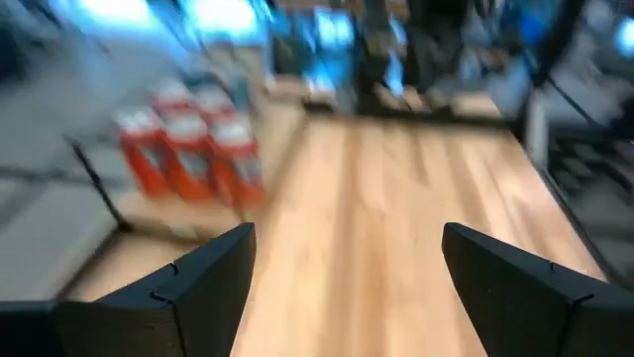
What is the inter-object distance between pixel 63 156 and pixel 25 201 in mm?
371

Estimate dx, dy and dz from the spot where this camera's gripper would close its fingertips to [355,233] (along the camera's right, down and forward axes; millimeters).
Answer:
(48, 66, 426)

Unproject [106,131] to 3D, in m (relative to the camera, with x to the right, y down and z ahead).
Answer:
(-1.400, -0.333, 2.085)

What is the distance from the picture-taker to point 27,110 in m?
2.221

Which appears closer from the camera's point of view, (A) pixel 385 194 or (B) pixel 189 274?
(B) pixel 189 274

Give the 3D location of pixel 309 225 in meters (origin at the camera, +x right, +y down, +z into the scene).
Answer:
(-0.018, 0.073, 0.542)

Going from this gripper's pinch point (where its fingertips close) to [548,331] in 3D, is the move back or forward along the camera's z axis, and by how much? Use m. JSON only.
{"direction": "back", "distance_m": 0.046}

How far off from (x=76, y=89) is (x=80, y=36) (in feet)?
4.001

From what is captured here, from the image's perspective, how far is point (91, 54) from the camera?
316.2 cm

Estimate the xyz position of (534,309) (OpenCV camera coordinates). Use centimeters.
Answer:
(4.5, 2.7, 6.7)

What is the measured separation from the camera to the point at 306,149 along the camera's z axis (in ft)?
2.356

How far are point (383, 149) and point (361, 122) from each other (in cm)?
12.9

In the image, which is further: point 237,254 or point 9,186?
point 9,186

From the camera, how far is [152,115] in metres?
0.439

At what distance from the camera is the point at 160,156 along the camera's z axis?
17.38 inches

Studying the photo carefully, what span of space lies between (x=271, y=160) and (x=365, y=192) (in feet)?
0.612

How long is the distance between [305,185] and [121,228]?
1.035ft

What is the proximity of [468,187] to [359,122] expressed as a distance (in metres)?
0.316

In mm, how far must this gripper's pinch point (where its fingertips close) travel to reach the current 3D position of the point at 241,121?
368

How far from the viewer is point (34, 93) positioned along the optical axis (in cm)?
242.1

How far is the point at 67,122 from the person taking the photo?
7.029ft

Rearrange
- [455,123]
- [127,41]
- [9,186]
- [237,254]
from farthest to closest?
1. [127,41]
2. [9,186]
3. [455,123]
4. [237,254]

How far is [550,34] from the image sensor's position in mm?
672

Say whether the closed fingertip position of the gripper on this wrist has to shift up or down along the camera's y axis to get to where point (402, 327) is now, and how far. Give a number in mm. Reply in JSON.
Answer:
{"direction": "down", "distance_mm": 170}

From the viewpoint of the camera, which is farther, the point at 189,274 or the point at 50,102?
the point at 50,102

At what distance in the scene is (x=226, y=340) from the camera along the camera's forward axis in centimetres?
8.3

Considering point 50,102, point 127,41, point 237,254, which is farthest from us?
point 127,41
